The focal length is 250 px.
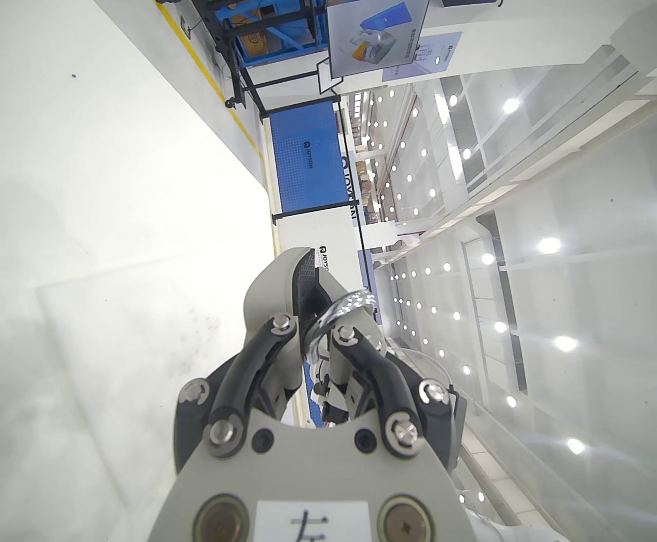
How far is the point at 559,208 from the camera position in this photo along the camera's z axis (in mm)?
6043

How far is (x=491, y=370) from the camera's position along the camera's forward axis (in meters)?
7.645

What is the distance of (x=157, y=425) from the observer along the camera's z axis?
24.1cm

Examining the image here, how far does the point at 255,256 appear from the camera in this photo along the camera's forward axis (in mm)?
590

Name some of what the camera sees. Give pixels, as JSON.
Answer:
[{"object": "silver shackle", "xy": [342, 308]}]

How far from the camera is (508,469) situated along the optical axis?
275.90 inches

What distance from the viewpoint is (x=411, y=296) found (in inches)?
392.98

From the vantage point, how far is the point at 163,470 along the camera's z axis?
0.238 metres

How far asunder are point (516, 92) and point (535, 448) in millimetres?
9557

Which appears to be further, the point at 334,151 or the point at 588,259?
the point at 588,259

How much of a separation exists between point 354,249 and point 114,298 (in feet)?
9.618

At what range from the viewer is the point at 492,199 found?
7.750m

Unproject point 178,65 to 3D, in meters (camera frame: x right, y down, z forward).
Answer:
(-0.939, -1.371, 1.538)

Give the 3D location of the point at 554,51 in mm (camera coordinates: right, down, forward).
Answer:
(2870, -2694, 2593)

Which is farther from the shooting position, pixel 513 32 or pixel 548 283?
pixel 548 283

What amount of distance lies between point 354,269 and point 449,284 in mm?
7552

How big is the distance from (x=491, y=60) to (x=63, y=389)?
4443mm

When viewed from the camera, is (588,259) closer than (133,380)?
No
